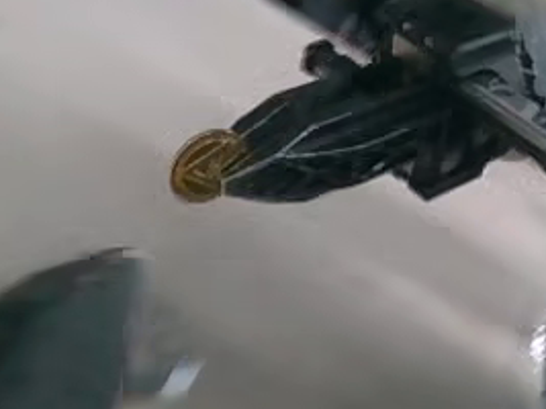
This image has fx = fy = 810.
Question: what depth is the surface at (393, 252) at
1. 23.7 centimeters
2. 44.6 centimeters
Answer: 2

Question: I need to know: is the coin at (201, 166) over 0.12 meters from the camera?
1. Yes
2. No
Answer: 1

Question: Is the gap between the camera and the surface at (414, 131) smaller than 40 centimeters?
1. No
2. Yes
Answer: 2

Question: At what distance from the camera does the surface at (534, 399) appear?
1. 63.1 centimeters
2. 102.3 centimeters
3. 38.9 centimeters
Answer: 3

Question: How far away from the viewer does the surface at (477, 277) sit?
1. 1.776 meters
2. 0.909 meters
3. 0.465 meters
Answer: 3

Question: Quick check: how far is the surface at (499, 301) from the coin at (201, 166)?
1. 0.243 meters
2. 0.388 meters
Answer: 1

